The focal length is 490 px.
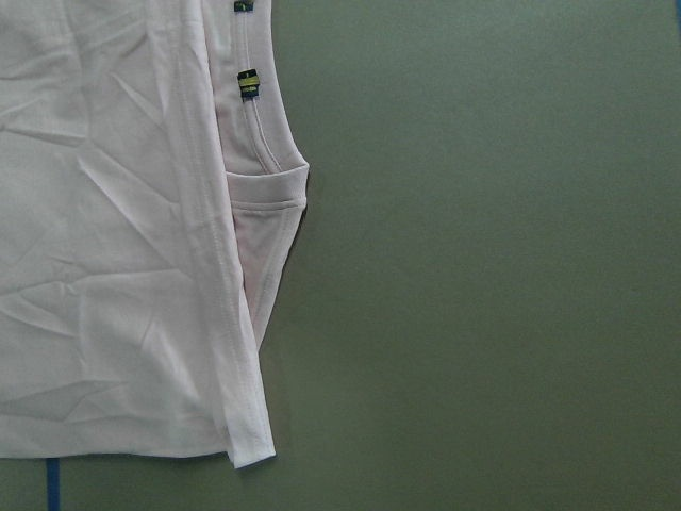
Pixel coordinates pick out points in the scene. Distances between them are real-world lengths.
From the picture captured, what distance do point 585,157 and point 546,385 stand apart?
11.8 cm

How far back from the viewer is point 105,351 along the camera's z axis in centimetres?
31.0

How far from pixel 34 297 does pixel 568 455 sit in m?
0.333

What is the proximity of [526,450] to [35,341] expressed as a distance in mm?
306

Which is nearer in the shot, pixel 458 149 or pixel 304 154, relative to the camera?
pixel 458 149

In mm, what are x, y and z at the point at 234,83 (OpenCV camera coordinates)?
(-66, -104, 301)

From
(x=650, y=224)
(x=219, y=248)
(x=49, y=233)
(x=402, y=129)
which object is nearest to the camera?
(x=650, y=224)

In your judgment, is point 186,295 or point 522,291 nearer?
point 522,291

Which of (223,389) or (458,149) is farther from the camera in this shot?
(223,389)

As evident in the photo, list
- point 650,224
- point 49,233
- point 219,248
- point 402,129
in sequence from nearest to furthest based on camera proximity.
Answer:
1. point 650,224
2. point 402,129
3. point 219,248
4. point 49,233

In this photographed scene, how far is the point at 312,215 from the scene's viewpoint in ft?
0.934

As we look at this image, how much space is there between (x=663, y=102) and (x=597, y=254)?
0.082m

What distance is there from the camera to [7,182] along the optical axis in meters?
0.336

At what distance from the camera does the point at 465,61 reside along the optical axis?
0.879ft

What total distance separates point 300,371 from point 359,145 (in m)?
0.133

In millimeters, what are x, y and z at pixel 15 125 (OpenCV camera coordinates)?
(-225, -89, 338)

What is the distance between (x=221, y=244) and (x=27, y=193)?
14.9 centimetres

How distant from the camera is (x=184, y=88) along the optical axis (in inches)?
11.96

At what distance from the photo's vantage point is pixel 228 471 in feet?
0.944

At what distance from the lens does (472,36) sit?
0.879 feet

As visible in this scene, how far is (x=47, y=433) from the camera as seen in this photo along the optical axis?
316 millimetres

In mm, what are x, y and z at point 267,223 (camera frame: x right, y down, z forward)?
(-44, -18, 290)

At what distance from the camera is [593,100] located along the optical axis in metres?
0.251
